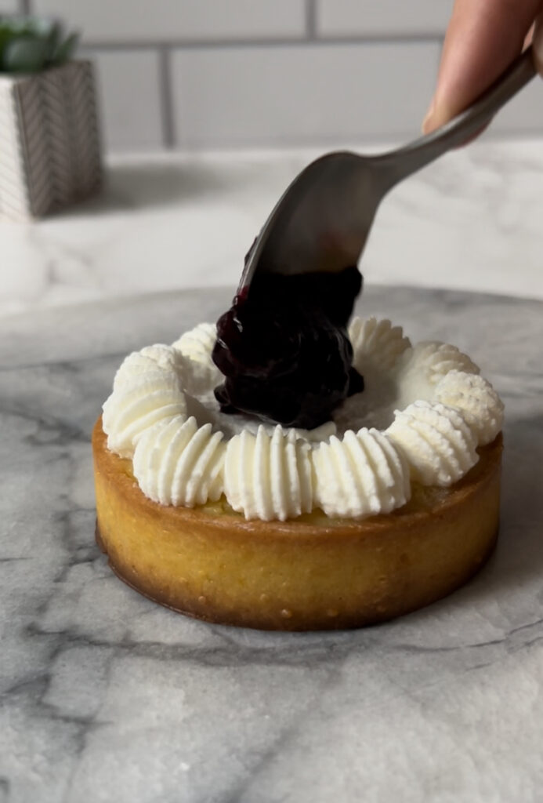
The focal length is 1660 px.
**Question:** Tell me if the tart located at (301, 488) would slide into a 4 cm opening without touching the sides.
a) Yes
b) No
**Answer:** b)

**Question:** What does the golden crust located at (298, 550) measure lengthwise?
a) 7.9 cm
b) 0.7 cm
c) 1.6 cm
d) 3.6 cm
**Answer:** a)

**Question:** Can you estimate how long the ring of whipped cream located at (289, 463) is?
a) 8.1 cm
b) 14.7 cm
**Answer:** a)

